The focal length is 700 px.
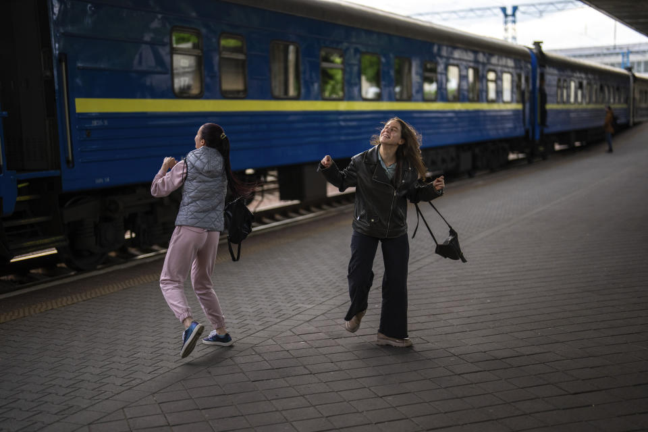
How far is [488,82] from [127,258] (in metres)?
12.5

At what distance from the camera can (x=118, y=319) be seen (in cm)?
633

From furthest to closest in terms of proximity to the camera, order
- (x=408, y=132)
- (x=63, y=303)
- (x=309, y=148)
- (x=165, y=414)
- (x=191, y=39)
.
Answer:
1. (x=309, y=148)
2. (x=191, y=39)
3. (x=63, y=303)
4. (x=408, y=132)
5. (x=165, y=414)

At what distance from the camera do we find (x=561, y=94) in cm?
2514

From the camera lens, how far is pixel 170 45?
898 centimetres

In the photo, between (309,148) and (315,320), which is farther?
(309,148)

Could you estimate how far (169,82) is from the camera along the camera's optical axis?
901 centimetres

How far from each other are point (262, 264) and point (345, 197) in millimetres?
6333

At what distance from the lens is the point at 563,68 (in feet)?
83.8

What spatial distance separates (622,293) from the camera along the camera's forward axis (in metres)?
6.80

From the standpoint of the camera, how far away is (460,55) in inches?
666

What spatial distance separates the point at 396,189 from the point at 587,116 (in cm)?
2617

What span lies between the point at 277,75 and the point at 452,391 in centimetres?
739

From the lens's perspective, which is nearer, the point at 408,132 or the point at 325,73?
the point at 408,132

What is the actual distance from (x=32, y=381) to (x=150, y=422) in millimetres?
1264

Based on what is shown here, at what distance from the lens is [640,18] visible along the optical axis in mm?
19500

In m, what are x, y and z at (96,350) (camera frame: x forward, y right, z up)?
(5.46, -1.77, -1.05)

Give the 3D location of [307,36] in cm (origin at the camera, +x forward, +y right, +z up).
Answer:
(1145, -27, 293)

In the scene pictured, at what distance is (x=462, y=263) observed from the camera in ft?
27.7

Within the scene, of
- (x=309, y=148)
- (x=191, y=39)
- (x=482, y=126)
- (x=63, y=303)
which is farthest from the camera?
(x=482, y=126)

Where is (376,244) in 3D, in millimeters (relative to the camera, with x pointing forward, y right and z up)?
(5414, 407, -221)

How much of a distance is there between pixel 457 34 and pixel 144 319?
12.5 m

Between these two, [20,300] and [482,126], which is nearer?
[20,300]
